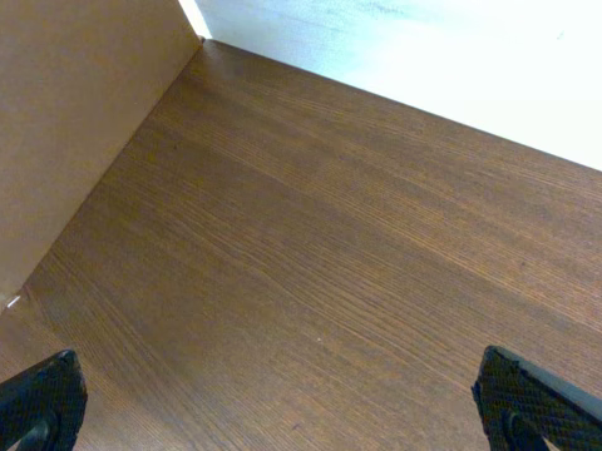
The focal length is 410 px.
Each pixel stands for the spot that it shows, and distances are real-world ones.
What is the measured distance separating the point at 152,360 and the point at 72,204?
0.232 metres

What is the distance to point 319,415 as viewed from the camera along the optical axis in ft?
1.223

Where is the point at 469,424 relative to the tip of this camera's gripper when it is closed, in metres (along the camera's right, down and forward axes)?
(0.148, 0.135, 0.254)

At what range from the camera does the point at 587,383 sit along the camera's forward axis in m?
0.344

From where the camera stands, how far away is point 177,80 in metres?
0.568

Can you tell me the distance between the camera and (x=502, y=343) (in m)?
0.368

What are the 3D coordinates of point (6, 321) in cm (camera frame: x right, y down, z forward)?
(-35.6, 11.6, 47.5)

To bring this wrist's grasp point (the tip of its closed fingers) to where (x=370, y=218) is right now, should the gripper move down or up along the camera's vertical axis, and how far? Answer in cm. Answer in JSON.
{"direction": "up", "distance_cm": 4.1}

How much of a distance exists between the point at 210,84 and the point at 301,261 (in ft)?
0.950

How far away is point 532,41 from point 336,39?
197mm

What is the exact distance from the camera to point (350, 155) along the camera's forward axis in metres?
0.469

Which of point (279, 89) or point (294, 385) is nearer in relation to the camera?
point (294, 385)

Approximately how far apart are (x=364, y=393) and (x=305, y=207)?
0.200m

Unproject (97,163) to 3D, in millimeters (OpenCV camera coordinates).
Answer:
(-262, -80, 513)

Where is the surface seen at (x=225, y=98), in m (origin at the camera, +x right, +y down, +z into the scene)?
(-0.101, -0.170, 0.539)

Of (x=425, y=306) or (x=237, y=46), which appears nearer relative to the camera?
(x=425, y=306)

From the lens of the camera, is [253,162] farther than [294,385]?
Yes

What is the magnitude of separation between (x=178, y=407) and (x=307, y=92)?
39.1 cm

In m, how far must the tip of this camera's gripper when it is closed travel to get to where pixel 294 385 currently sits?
0.315

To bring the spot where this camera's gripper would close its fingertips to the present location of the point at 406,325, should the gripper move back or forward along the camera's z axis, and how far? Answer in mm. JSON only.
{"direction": "forward", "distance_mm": 294}

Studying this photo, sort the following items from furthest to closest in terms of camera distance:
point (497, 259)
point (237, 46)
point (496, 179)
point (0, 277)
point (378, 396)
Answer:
1. point (237, 46)
2. point (0, 277)
3. point (496, 179)
4. point (497, 259)
5. point (378, 396)

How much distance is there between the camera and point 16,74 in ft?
1.268

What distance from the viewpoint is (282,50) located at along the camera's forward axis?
1.706 feet

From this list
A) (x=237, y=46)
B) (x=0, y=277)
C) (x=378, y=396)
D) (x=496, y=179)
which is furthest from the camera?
(x=237, y=46)

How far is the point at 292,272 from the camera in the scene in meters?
0.430

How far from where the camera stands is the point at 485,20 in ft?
1.116

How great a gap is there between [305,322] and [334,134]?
221 mm
